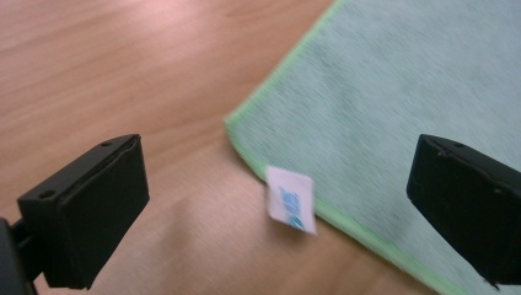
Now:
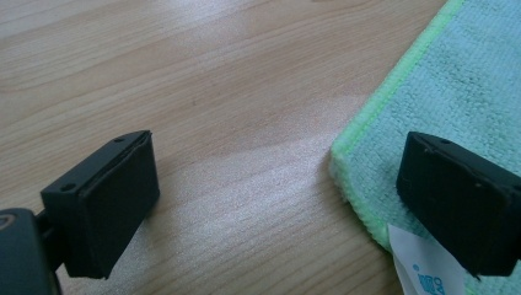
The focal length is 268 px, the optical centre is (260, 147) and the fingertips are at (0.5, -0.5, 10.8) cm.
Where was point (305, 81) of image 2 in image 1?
[217, 76]
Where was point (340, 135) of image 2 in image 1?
[237, 109]
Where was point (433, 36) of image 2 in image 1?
[312, 35]
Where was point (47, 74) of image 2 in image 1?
[12, 85]
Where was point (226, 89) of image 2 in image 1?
[157, 86]
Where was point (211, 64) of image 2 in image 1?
[145, 69]
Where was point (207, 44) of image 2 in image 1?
[142, 54]
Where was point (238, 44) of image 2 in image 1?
[167, 53]
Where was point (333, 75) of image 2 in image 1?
[238, 70]
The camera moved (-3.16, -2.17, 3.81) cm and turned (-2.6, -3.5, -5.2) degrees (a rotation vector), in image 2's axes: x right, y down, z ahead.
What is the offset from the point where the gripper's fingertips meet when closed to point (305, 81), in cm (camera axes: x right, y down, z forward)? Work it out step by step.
Match in image 1: (217, 76)
Lens distortion: small
Corrected for the turn = (217, 76) rotated by (2.6, 3.5, 5.2) degrees = (240, 60)
Parallax in x = 240 - 305 = -65 px
Pixels from centre = 240 - 260 = -20 px
Depth = (focal length · move right - pixels from centre · move ahead) / parallax = (268 · (-3.16) - (-20) · 3.81) / (-65) = (-846.88 - (-76.2)) / (-65) = -770.68 / (-65) = 11.9 cm
Right of the camera = (x - centre x) · depth / focal length = (305 - 260) · 11.9 / 268 = 2.0 cm
Down from the camera = (y - centre y) · depth / focal length = (81 - 147) · 11.9 / 268 = -2.9 cm
Offset = (right, down, depth) - fingertips = (2.0, -2.9, 11.9) - (0.5, -0.5, 10.8) = (1.5, -2.4, 1.1) cm
If I closed now, would that point be between the fingertips? no
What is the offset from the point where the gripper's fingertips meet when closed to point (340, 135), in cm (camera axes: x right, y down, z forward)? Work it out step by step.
Match in image 1: (237, 109)
Lens distortion: small
Corrected for the turn = (237, 109) rotated by (2.6, 3.5, 5.2) degrees = (257, 95)
Parallax in x = 257 - 340 = -83 px
Pixels from centre = 257 - 260 = -3 px
Depth = (focal length · move right - pixels from centre · move ahead) / parallax = (268 · (-3.16) - (-3) · 3.81) / (-83) = (-846.88 - (-11.43)) / (-83) = -835.45 / (-83) = 10.1 cm
Right of the camera = (x - centre x) · depth / focal length = (340 - 260) · 10.1 / 268 = 3.0 cm
Down from the camera = (y - centre y) · depth / focal length = (135 - 147) · 10.1 / 268 = -0.5 cm
Offset = (right, down, depth) - fingertips = (3.0, -0.5, 10.1) - (0.5, -0.5, 10.8) = (2.5, 0.0, -0.7) cm
If I closed now, would that point be between the fingertips? maybe
